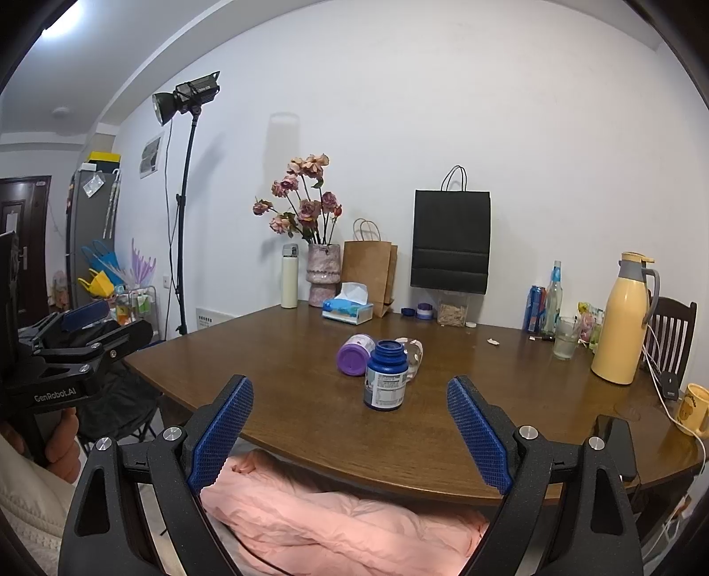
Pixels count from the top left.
Prompt: From the camera, how far is the surface at <158, 297>? No need to be exact.
Response: 1647 mm

Prompt: Out of the surface at <237, 390> and the surface at <401, 238>, which one is the farther away?
Response: the surface at <401, 238>

Prompt: From this vantage point, how far off is the surface at <380, 407>? No need to be exact.
Response: 384 mm

Prompt: Say the depth of the surface at <557, 274>. No need to be exact.
Response: 746 mm

Prompt: camera to the surface at <134, 415> distance pls
No need to be exact.
Response: 726 mm

Prompt: please estimate depth for the surface at <284, 271>
No need to be exact.
Response: 976 mm

